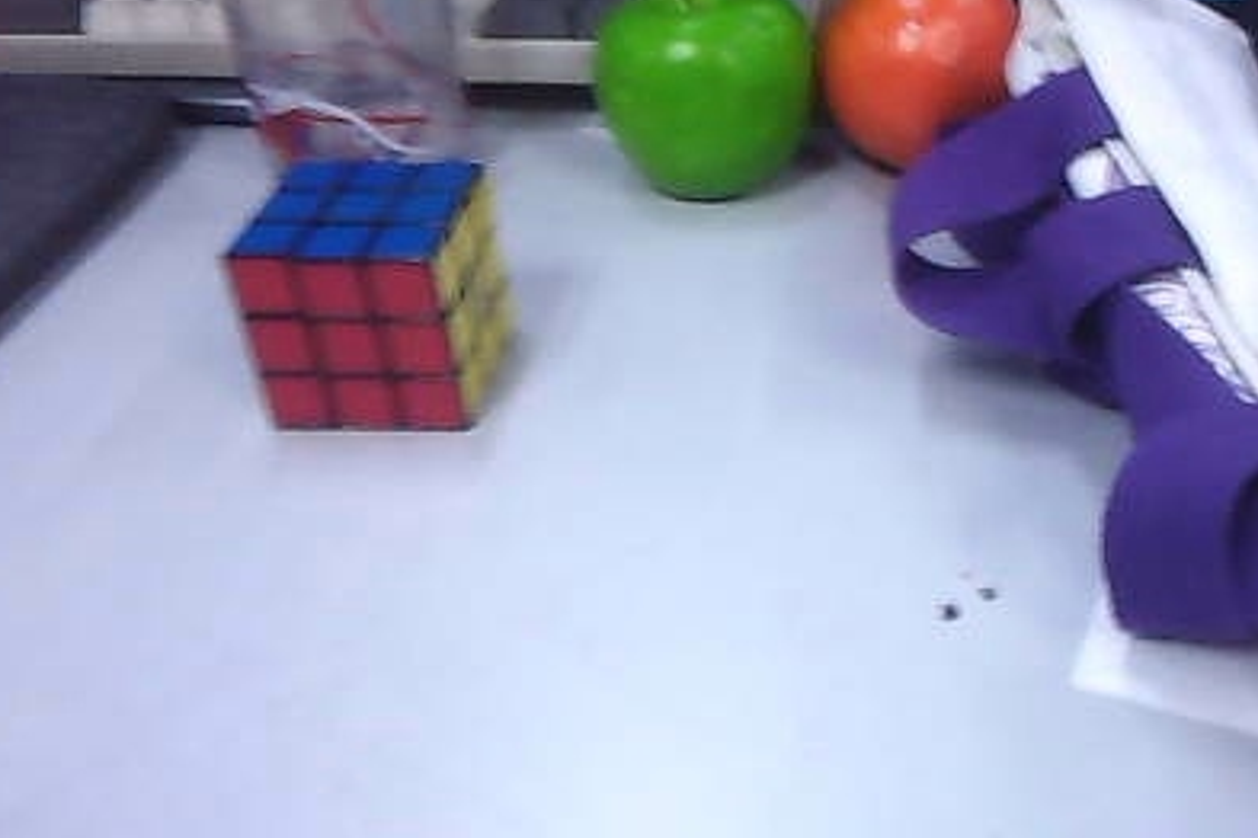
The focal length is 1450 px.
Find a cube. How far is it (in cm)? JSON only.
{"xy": [369, 286], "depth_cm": 38.7}
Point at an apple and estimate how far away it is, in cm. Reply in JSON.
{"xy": [705, 62], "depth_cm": 49.0}
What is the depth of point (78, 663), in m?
0.34
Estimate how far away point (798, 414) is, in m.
0.42
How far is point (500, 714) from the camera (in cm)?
32.5
